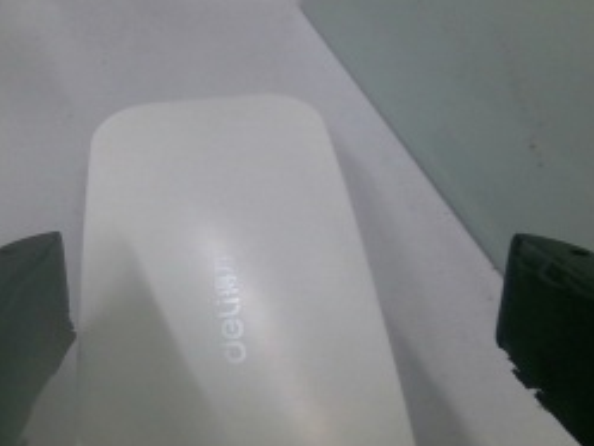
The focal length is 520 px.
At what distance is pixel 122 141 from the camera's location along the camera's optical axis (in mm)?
130

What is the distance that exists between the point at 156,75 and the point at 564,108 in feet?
0.402

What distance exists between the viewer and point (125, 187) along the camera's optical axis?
0.123 meters

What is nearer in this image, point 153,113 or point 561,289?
point 561,289

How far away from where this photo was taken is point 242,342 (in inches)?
4.06

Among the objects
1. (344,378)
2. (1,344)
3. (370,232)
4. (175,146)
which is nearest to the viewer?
(1,344)

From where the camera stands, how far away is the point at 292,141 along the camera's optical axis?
0.132 metres

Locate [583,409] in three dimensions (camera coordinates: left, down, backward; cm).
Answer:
(-4.1, 2.7, -8.0)

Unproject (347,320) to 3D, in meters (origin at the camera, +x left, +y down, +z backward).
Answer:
(-0.010, 0.020, -0.105)

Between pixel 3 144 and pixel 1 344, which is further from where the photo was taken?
pixel 3 144

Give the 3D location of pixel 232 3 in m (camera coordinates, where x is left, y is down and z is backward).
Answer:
(0.025, -0.085, -0.198)

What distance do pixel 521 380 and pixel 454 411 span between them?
0.073 feet

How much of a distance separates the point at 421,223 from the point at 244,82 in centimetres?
7.5

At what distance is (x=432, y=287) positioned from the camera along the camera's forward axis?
0.143m

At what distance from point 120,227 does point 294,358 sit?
48mm

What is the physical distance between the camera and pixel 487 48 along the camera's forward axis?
0.140 m

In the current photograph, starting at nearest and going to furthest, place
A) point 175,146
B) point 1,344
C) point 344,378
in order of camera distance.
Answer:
point 1,344 → point 344,378 → point 175,146

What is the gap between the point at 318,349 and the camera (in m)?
0.103

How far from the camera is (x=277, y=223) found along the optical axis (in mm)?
118

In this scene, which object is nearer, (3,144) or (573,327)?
(573,327)

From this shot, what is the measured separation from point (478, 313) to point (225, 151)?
7.8cm

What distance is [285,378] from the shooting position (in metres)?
0.100

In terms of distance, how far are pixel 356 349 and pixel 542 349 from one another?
0.032 metres
